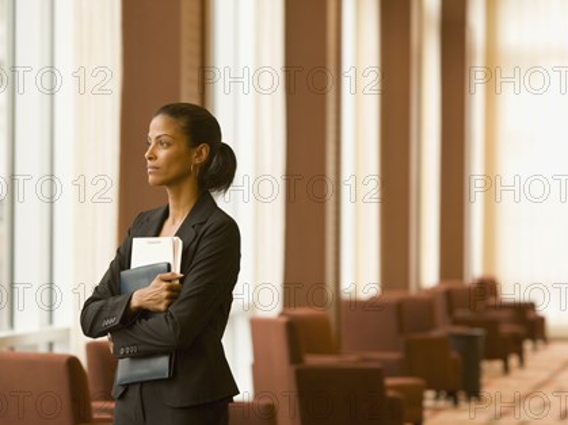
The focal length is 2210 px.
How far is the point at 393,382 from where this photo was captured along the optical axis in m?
15.8

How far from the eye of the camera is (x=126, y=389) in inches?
223

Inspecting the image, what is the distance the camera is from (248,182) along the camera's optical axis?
58.5 ft

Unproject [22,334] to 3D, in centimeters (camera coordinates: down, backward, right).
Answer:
(71, -1272, -150)

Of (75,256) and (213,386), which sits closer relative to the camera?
(213,386)

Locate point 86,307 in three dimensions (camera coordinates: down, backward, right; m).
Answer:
(0.25, -5.86, -0.52)

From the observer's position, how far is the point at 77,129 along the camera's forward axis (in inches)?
491

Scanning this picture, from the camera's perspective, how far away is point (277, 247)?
59.3ft

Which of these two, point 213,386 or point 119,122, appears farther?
point 119,122

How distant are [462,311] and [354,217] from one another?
8.66ft

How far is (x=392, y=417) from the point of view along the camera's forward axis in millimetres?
14414

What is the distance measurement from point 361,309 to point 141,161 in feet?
22.1

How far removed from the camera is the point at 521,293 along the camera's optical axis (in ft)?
108

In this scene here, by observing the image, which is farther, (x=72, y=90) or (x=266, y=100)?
(x=266, y=100)

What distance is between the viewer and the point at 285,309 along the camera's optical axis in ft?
56.3

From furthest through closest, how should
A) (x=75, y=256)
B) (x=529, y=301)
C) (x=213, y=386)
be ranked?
(x=529, y=301)
(x=75, y=256)
(x=213, y=386)

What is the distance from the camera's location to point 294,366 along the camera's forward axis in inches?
566

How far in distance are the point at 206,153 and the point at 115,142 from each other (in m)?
6.85

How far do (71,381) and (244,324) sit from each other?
922cm

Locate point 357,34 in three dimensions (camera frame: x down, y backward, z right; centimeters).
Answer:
(-190, -2353, 78)

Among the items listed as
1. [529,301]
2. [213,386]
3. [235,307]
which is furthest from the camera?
[529,301]

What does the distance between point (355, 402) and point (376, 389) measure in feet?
0.52

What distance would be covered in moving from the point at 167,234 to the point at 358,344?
1326cm
